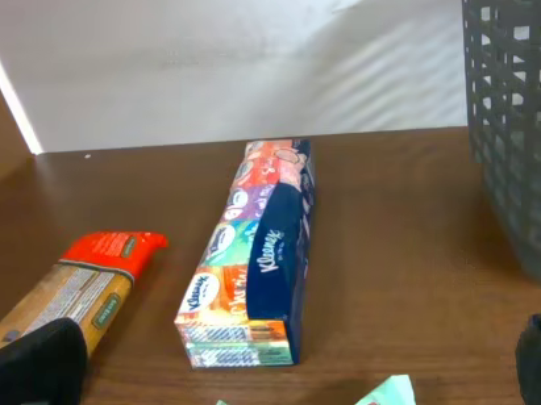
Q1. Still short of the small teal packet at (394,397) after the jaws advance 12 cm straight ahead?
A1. No

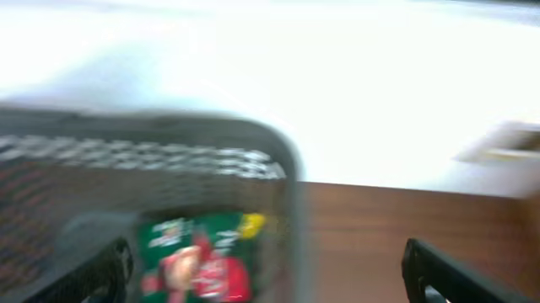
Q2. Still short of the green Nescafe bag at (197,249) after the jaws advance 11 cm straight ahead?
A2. Yes

